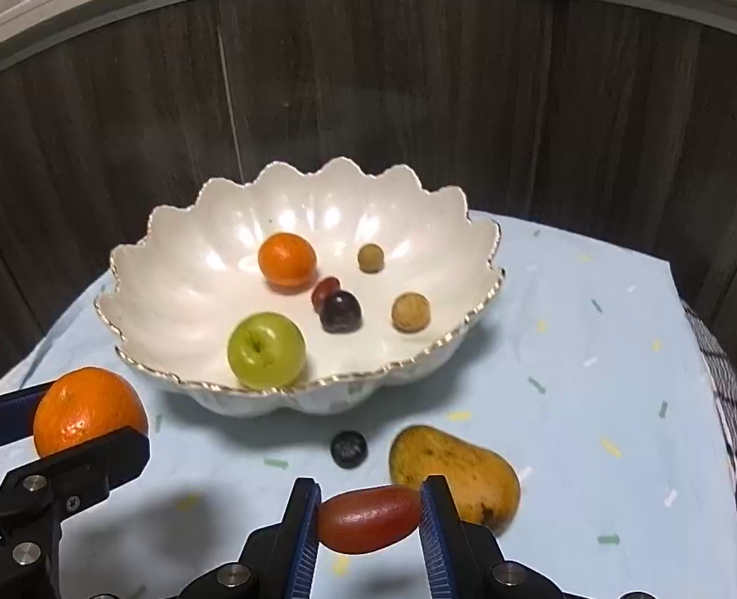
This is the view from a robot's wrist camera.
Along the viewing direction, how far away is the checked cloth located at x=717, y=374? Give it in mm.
275 millimetres

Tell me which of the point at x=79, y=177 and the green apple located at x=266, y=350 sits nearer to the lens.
the green apple located at x=266, y=350

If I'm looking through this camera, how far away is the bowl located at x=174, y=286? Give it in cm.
34.1 centimetres

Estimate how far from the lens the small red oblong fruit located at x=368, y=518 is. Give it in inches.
4.0 inches

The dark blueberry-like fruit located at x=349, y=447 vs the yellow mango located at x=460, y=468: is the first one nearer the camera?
no

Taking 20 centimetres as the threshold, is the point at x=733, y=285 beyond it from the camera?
yes

